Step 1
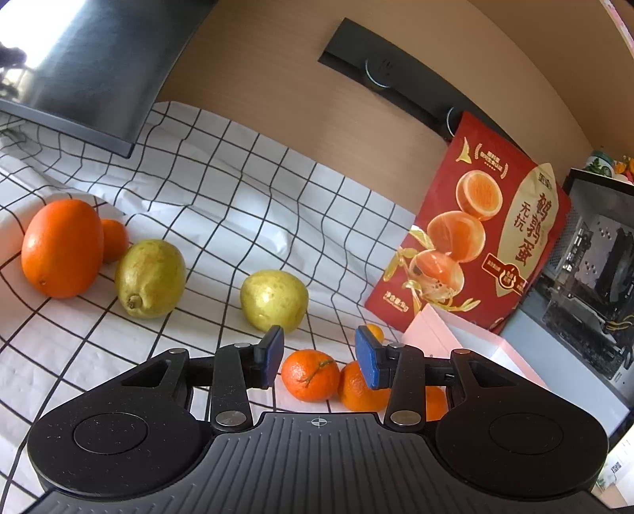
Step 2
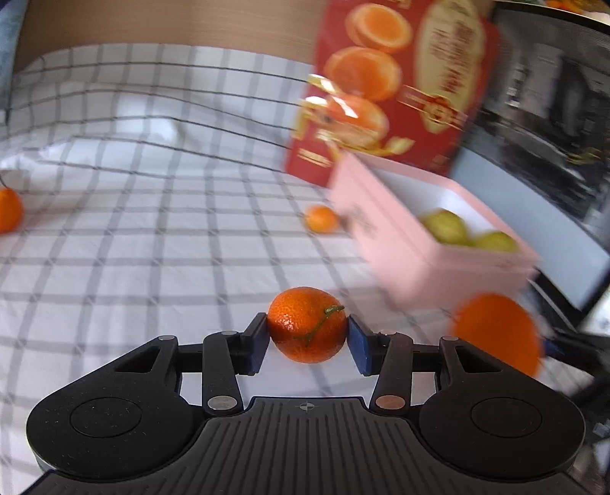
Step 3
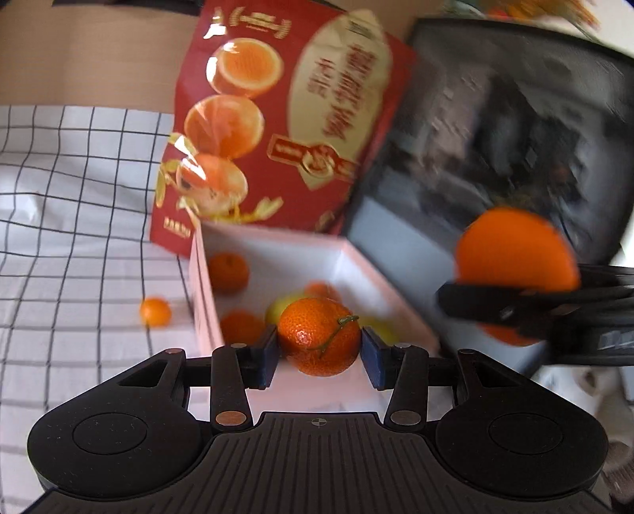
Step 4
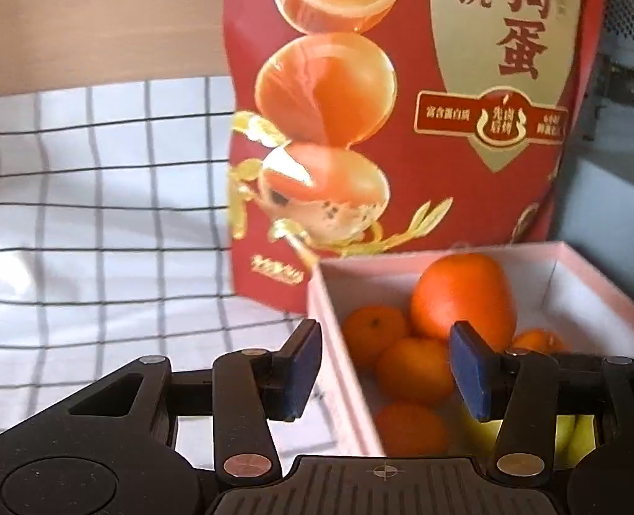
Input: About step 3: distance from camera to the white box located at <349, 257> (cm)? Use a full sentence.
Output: In camera coordinates, the white box located at <349, 257> has a depth of 38.5 cm.
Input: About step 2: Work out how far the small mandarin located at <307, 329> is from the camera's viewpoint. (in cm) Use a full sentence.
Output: The distance between the lens and the small mandarin located at <307, 329> is 12.5 cm.
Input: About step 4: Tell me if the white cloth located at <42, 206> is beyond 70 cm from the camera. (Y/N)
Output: N
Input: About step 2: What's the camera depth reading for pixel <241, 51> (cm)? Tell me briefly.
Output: The depth at pixel <241, 51> is 31.5 cm.
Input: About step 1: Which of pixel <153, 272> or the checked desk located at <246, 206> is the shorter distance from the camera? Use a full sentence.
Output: Between pixel <153, 272> and the checked desk located at <246, 206>, the lens is nearest to pixel <153, 272>.
